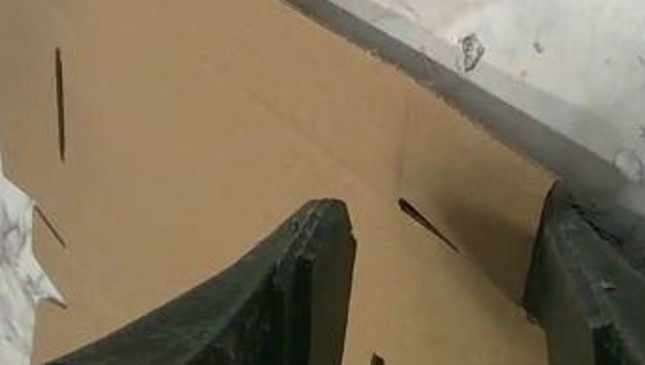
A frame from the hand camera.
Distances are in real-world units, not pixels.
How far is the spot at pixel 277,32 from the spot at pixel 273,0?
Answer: 0.3 in
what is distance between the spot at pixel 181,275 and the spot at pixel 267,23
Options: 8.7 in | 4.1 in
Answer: 4.1 in
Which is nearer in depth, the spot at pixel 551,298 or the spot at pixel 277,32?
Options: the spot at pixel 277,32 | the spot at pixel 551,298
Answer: the spot at pixel 551,298
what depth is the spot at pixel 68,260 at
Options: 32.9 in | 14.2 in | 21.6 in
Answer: 14.2 in
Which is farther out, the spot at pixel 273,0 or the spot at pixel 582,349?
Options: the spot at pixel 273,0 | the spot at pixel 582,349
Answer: the spot at pixel 273,0
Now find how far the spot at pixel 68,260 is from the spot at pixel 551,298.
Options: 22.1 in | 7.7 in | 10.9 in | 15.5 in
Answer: 10.9 in
